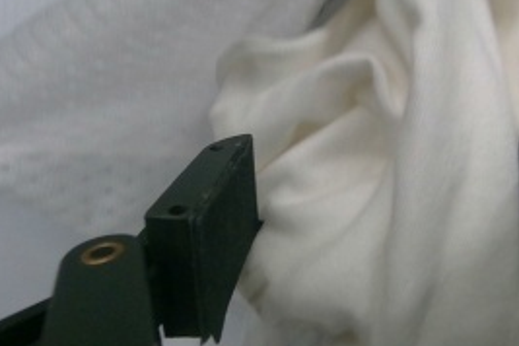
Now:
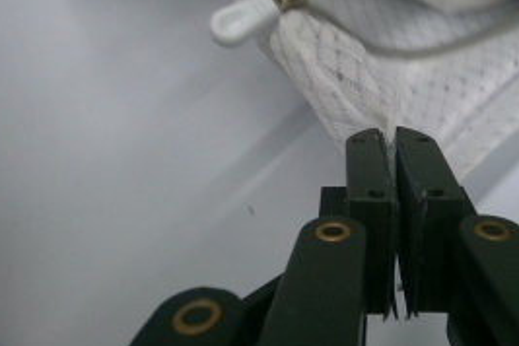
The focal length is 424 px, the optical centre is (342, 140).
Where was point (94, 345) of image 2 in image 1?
out of view
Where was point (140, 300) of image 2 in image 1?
out of view
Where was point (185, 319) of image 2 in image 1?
on the gripper
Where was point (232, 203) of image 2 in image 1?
out of view
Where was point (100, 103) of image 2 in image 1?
out of view
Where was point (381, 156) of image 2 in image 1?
on the gripper
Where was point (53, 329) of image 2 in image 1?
out of view
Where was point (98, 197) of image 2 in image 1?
out of view
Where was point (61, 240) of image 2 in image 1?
out of view
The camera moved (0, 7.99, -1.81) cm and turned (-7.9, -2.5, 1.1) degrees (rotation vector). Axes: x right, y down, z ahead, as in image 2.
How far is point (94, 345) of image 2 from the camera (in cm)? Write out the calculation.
In image 1: out of view, so can't triangulate
Depth by eye ≈ 11.7 cm
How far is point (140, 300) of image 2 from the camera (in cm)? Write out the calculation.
In image 1: out of view, so can't triangulate
Depth by eye ≈ 12.2 cm
